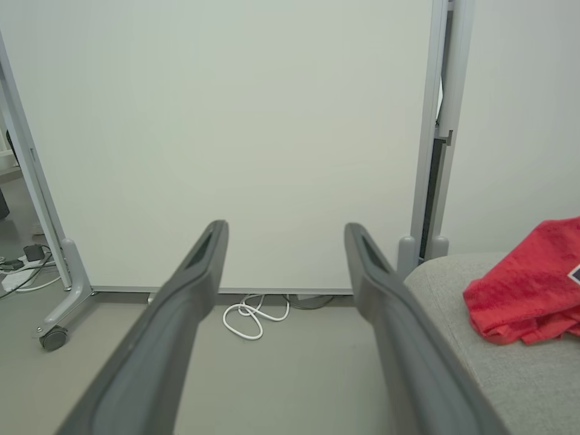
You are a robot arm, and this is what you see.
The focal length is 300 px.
Pixel x=222, y=34 and pixel x=486, y=370: which one is nearer to the camera?
pixel x=486, y=370

Depth to pixel x=562, y=132, please. Give it in millimetres.
614

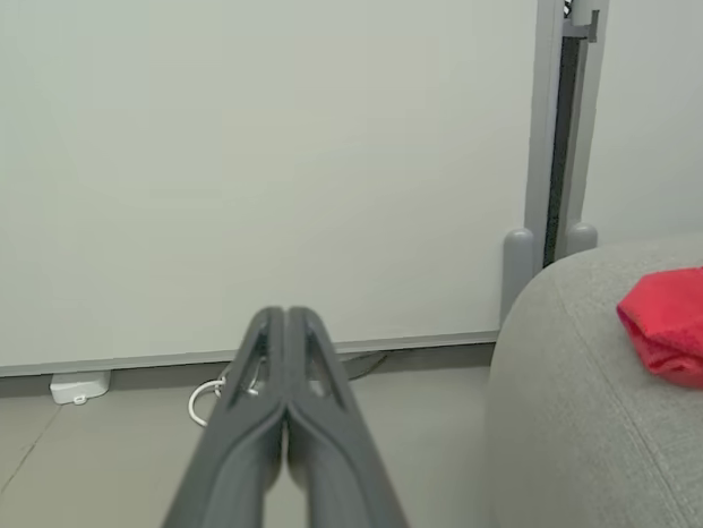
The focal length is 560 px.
Pixel x=138, y=153 and pixel x=551, y=440: which one is nearer to the camera?
pixel x=551, y=440

Depth to pixel x=74, y=115, please. Give it in millimetres.
680

